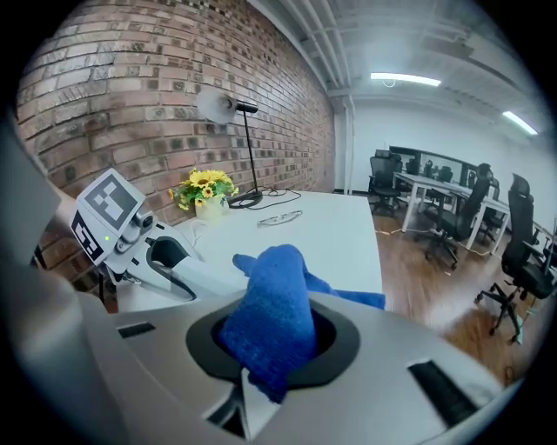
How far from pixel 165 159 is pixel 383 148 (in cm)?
399.0

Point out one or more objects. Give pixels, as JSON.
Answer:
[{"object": "cloth", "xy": [270, 317]}]

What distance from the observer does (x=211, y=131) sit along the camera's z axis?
0.47 meters

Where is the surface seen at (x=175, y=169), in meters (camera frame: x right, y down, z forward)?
(-0.371, -0.187, 0.388)

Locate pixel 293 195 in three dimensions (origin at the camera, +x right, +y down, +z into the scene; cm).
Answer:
(8.1, -12.3, 63.0)

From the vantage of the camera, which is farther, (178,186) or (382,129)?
(382,129)

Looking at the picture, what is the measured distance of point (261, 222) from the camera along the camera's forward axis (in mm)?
365

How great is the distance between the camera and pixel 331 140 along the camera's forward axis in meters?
2.50

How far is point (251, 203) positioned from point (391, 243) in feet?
5.75

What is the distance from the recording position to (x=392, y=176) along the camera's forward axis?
80.76 inches

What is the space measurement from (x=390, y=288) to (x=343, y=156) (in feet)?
10.59

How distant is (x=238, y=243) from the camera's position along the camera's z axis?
29.3 cm

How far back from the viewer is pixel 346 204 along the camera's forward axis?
0.47 meters

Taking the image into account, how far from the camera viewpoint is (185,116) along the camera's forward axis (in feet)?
1.18

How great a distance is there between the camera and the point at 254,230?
13.60 inches

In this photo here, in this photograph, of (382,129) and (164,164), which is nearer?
(164,164)

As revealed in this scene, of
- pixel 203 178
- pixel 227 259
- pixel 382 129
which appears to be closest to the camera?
pixel 227 259

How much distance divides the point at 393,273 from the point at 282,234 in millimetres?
1334
